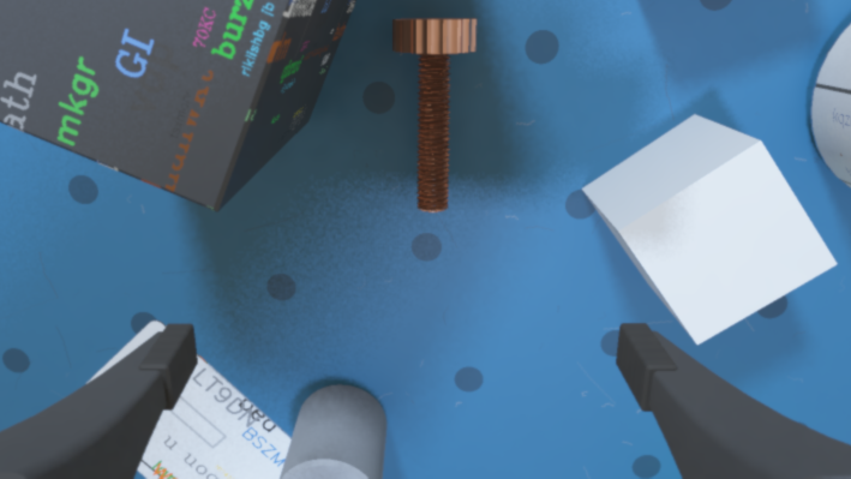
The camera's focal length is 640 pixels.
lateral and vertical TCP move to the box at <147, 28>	left 1.7 inches, up 2.2 inches
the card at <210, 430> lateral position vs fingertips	left 2.8 inches
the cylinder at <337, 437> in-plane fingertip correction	left 0.8 inches, down 2.8 inches
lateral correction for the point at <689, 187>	right
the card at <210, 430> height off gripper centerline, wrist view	down 3.7 inches
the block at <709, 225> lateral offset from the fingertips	right 3.1 inches
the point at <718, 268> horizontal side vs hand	right
